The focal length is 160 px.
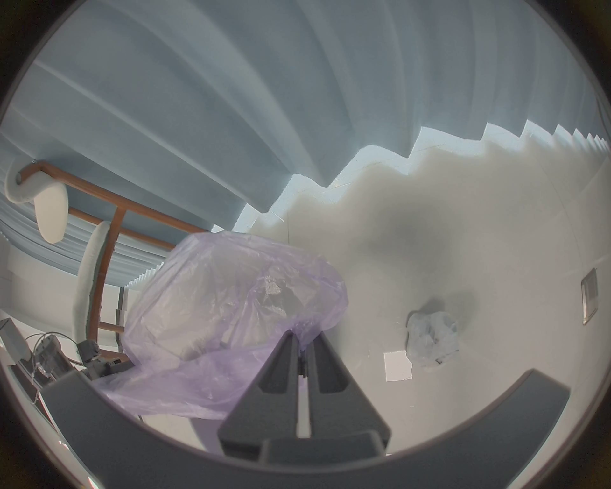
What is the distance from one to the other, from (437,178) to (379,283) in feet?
0.93

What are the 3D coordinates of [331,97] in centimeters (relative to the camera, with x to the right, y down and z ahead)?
(5.4, -29.5, 25.9)

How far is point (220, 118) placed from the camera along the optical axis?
10.58 inches

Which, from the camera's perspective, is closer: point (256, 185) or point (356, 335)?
point (356, 335)

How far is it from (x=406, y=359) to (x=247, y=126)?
1.946 ft

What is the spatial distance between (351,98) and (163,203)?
0.56 meters

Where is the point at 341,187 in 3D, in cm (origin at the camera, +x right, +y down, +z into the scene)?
(9.5, -15.0, 40.7)

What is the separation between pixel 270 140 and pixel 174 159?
258mm

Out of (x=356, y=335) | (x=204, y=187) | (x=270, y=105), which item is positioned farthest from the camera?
(x=204, y=187)

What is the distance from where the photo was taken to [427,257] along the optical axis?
0.932 ft

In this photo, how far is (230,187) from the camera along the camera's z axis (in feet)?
1.27

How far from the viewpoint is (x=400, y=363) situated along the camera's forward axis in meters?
0.25

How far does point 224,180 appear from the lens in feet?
1.20

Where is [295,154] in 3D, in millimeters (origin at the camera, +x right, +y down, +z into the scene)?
(-22, -213, 358)

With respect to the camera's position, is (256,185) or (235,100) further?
(256,185)

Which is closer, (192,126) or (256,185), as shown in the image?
(192,126)

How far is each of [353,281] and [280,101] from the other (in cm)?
37.5

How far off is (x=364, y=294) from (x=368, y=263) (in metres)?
0.07

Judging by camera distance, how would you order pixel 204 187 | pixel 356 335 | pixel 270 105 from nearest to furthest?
pixel 270 105, pixel 356 335, pixel 204 187

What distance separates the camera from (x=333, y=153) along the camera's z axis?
367mm

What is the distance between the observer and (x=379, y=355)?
10.88 inches

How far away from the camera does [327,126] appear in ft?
1.01

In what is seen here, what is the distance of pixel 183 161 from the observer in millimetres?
343
